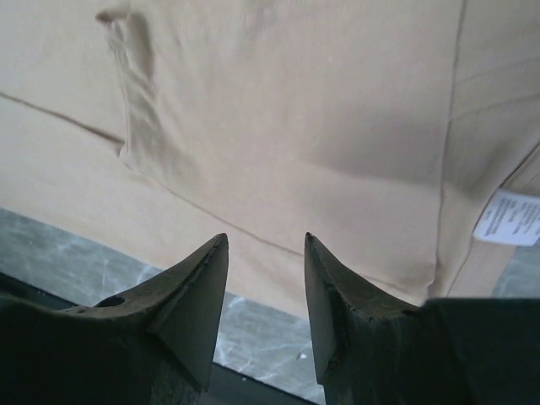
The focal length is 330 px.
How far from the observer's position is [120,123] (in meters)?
0.222

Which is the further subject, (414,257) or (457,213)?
(414,257)

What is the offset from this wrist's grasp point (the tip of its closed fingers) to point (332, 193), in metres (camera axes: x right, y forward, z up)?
(0.039, 0.055, 0.023)

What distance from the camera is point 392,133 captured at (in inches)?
6.87

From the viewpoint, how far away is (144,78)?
198mm

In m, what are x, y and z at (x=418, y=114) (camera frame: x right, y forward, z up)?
(0.071, 0.166, 0.043)

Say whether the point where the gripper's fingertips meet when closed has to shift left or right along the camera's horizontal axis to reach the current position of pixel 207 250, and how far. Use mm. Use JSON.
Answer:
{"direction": "left", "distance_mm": 20}

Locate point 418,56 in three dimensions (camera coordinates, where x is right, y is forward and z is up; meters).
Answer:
(0.065, 0.152, 0.067)

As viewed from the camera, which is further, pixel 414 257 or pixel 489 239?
pixel 414 257

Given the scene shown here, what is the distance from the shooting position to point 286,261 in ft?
0.810

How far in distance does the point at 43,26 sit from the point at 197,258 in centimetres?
19.2

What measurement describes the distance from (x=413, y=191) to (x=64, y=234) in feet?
1.012

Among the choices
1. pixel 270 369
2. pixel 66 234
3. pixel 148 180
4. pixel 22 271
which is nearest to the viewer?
pixel 148 180

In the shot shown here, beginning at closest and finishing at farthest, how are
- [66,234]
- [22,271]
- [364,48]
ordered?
[364,48], [66,234], [22,271]

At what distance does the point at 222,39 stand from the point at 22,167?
0.728ft

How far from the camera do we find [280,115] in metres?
0.187

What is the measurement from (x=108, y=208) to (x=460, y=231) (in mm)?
260

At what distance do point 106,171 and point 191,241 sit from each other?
0.083 m

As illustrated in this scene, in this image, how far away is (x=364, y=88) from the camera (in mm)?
166

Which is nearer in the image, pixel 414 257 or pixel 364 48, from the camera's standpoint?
pixel 364 48

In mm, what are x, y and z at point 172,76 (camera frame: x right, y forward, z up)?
(-61, 192, 73)

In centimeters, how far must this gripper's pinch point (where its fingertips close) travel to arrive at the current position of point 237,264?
12.2

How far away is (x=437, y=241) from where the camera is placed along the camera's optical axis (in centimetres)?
20.1

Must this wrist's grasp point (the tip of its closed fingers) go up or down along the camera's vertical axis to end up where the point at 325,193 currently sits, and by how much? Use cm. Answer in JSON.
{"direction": "up", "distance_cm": 2.3}

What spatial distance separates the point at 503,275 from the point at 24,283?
0.487 metres

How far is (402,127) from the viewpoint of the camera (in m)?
0.171

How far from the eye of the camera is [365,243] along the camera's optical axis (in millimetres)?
217
